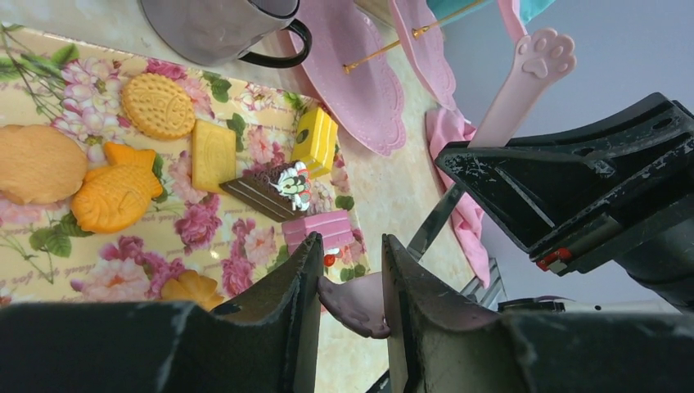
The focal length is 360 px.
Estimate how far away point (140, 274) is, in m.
0.212
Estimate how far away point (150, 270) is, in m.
0.218
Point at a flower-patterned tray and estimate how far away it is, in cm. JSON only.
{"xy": [200, 232], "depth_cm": 25.1}
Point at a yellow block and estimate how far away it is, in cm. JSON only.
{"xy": [213, 151], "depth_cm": 26.6}
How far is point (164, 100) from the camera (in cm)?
24.4
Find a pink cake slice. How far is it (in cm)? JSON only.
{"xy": [328, 223], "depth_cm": 32.5}
